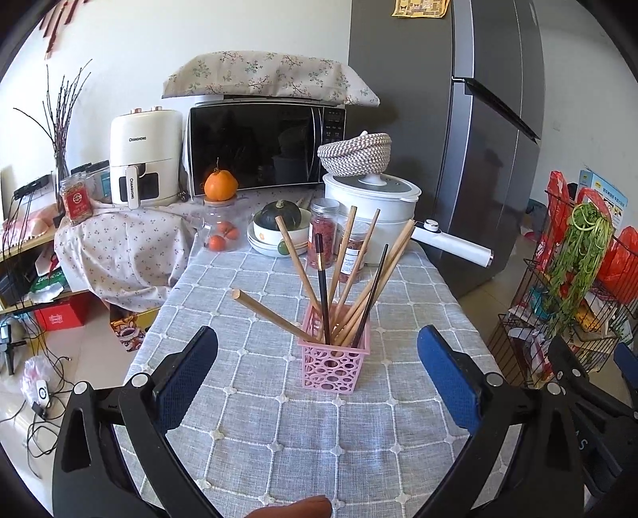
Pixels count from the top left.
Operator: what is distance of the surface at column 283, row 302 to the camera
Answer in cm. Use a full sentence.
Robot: The camera is separated from the surface at column 283, row 302 by 44.4 centimetres.
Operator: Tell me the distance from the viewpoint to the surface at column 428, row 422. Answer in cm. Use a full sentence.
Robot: The distance between the lens and the surface at column 428, row 422 is 24.6 centimetres.
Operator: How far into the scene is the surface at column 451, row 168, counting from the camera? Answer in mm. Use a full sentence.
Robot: Seen from the camera, the surface at column 451, row 168 lies at a depth of 566 millimetres.
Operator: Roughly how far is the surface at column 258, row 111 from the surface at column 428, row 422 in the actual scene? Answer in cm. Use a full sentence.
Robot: The distance of the surface at column 258, row 111 from the surface at column 428, row 422 is about 73.1 centimetres.
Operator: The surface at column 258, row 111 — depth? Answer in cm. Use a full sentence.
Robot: Along the camera's viewing axis, the surface at column 258, row 111 is 54.1 centimetres out.
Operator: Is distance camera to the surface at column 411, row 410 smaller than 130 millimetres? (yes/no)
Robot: no
